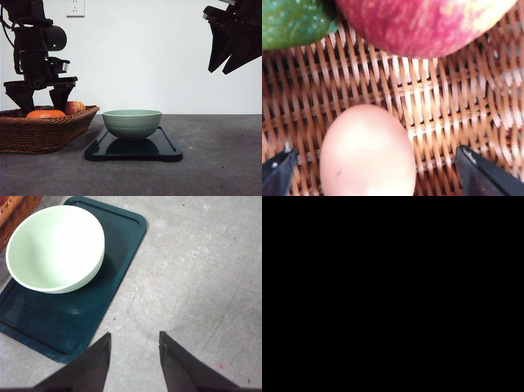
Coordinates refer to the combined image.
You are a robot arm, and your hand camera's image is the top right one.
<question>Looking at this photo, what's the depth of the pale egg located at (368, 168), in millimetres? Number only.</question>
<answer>116</answer>
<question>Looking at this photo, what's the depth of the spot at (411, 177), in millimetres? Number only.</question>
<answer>128</answer>
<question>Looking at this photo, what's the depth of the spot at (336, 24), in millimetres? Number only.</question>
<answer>121</answer>
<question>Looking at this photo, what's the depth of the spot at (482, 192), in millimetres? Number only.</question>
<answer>102</answer>
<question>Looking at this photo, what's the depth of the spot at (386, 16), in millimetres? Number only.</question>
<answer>86</answer>
